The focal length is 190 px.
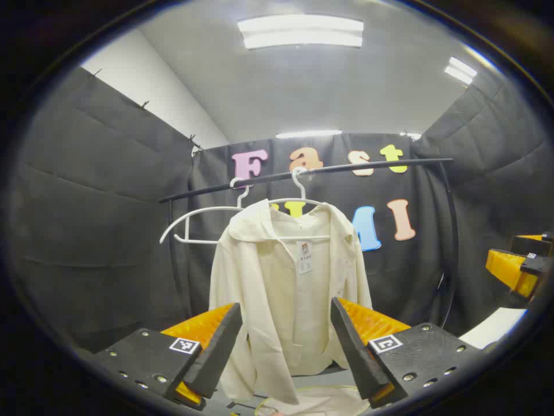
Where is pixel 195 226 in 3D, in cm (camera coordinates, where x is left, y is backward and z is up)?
(52.4, -109.7, -13.0)

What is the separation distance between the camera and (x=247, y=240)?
326mm

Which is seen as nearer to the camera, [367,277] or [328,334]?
[328,334]

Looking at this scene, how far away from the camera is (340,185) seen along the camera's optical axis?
108.6 centimetres

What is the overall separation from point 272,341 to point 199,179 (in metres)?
1.27

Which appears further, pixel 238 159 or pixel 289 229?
pixel 238 159

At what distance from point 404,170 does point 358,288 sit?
0.96m

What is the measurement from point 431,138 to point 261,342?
1697 millimetres

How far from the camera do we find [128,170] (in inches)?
28.67

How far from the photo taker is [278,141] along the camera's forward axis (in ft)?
4.27

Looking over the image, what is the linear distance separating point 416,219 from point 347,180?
1.674ft

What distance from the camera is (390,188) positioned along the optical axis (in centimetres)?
96.9

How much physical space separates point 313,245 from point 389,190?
2.688 feet

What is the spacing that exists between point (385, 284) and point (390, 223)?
379 millimetres

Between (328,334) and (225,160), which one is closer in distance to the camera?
(328,334)

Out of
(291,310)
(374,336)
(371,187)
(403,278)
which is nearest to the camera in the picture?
(374,336)

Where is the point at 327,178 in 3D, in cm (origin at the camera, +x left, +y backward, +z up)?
(-32.1, -113.3, 21.2)

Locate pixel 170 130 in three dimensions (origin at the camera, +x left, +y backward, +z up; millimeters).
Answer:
(792, -1090, 653)

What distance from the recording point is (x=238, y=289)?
0.993ft

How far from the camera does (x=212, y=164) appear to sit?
1313mm

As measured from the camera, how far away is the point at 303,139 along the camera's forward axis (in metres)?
1.29

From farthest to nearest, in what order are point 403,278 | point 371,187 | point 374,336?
point 371,187
point 403,278
point 374,336

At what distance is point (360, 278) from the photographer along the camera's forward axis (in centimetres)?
44.7
